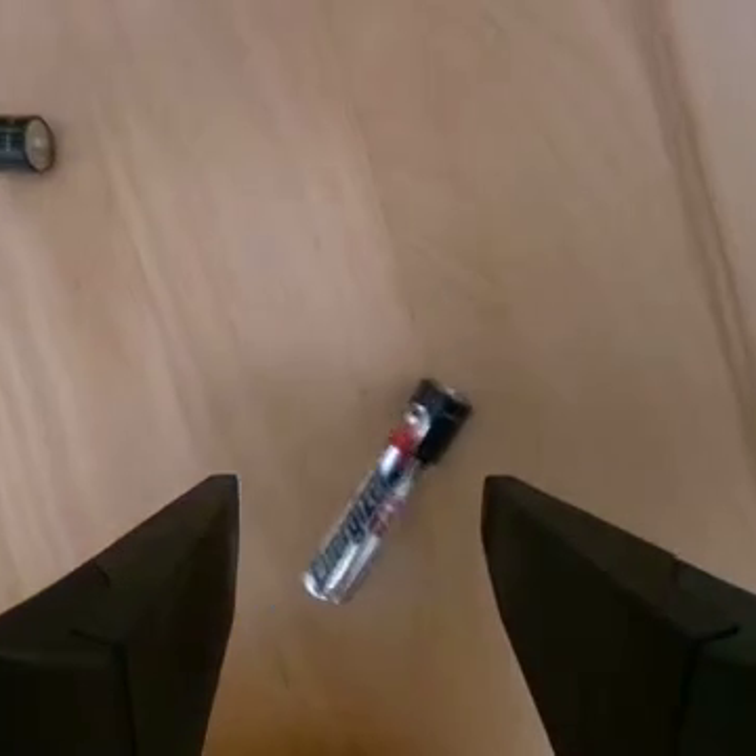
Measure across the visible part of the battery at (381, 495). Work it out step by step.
Real span ≈ 4.8 cm
Edge pixels: (317, 596), (450, 389)
Span in pixels = √((450 − 317)² + (596 − 389)²) = 246 px
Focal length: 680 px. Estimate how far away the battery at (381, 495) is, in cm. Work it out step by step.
Depth = focal length × real span / span in pixels = 680 × 4.8 / 246 = 13.3 cm
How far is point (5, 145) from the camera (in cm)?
12.9
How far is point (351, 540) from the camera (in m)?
0.130
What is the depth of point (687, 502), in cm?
11.8
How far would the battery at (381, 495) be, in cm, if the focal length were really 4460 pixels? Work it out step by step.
Depth = focal length × real span / span in pixels = 4460 × 4.8 / 246 = 87.0 cm
